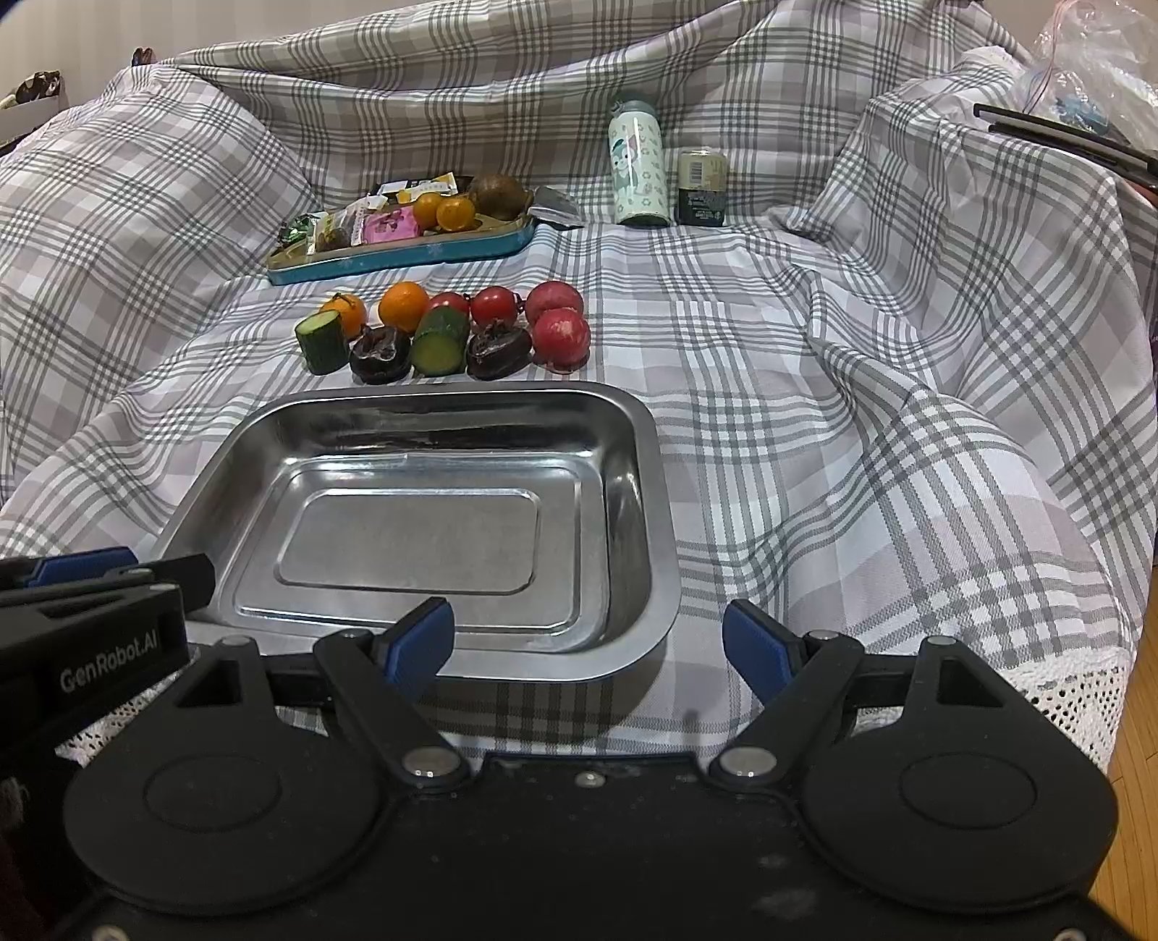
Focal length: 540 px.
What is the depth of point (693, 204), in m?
0.56
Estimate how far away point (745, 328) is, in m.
0.38
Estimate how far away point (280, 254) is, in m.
0.48
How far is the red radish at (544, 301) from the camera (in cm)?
36.6
